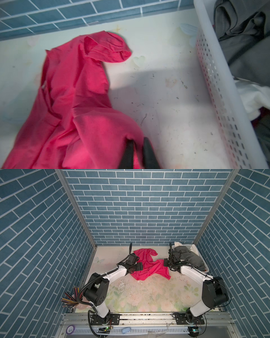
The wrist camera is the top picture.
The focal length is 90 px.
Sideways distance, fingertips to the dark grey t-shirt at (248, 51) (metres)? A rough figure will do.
right: 0.18

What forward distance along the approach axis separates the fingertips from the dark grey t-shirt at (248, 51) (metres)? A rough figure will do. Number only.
0.09

